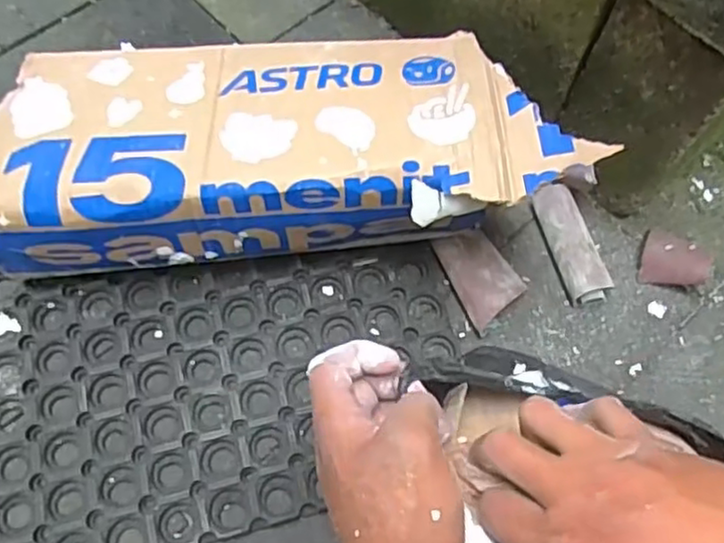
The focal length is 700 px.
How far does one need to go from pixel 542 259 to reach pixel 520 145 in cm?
15.5

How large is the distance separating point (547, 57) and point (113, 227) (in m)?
0.347

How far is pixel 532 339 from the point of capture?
566 mm

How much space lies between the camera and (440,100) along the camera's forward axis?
1.586ft

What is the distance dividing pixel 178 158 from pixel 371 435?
0.251 metres

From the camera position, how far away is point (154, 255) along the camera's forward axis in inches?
20.20

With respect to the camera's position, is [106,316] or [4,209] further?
[106,316]

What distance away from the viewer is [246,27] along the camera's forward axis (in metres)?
0.678

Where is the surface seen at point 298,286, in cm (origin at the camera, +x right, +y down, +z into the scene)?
(-5.1, 1.2, 56.9)

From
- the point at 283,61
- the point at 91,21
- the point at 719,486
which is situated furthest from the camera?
the point at 91,21

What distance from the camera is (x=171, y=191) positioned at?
458 millimetres

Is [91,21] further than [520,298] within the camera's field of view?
Yes

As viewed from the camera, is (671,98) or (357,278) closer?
(671,98)

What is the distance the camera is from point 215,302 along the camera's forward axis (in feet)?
1.840

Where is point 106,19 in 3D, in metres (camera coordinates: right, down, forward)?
(-0.247, -0.245, 0.681)

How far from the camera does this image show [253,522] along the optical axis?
1.634 feet

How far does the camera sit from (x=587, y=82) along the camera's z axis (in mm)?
528

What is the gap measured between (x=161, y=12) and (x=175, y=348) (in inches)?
13.55

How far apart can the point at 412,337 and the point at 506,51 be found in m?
0.249

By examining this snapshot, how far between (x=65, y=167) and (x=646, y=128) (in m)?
0.413

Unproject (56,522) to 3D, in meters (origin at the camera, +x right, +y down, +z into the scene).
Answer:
(-0.213, 0.176, 0.497)

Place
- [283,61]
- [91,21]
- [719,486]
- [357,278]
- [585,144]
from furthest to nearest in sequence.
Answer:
[91,21], [357,278], [283,61], [585,144], [719,486]

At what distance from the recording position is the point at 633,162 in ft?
1.800
